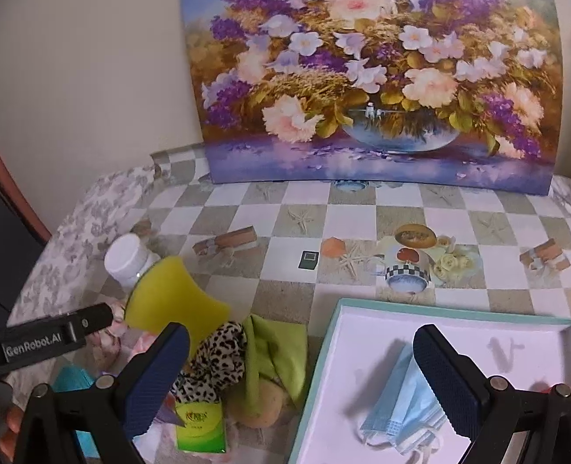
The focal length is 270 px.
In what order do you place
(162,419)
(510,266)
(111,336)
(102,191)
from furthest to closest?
(102,191) > (111,336) > (510,266) > (162,419)

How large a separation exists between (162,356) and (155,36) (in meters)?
0.560

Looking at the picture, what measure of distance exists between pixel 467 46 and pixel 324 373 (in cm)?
43.3

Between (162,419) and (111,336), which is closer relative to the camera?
(162,419)

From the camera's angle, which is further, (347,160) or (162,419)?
(347,160)

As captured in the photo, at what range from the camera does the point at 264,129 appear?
1.260 ft

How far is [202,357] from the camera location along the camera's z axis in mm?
203

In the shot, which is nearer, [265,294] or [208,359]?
[208,359]

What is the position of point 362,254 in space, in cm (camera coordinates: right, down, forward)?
(8.9, 2.5, 30.3)

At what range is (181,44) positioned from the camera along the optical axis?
386mm

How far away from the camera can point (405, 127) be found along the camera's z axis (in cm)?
32.6

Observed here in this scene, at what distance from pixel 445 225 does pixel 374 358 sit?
0.643ft

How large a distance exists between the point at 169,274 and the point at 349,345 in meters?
0.177

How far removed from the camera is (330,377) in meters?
0.217

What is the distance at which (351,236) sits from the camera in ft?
1.062

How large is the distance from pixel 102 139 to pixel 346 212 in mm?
662

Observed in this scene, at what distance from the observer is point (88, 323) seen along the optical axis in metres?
0.134

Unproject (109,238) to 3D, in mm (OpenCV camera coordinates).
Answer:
(-336, 9, 436)

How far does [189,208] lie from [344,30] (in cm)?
36.1

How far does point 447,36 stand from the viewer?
236 mm

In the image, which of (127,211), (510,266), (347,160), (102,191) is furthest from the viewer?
(102,191)

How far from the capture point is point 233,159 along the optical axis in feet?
1.390

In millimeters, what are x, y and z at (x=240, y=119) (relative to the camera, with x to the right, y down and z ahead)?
(-69, -172, 384)
